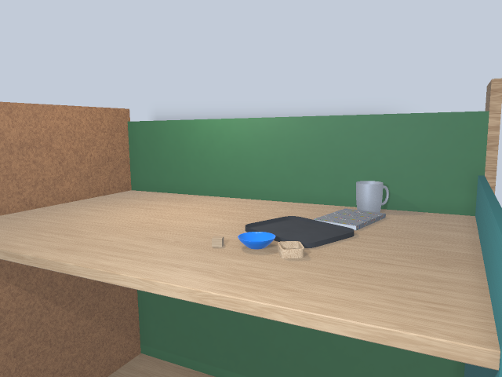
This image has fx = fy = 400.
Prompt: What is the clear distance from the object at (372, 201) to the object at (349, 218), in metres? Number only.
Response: 0.013

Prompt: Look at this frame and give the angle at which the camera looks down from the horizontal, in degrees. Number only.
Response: 8

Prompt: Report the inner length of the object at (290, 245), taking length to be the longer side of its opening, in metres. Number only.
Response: 0.067

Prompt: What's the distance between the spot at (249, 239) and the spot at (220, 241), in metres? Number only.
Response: 0.084

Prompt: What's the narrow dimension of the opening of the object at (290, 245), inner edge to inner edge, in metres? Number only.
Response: 0.052

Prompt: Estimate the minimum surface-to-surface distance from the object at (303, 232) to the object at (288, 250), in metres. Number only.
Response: 0.016

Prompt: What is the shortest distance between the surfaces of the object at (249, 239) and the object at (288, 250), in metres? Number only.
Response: 0.017

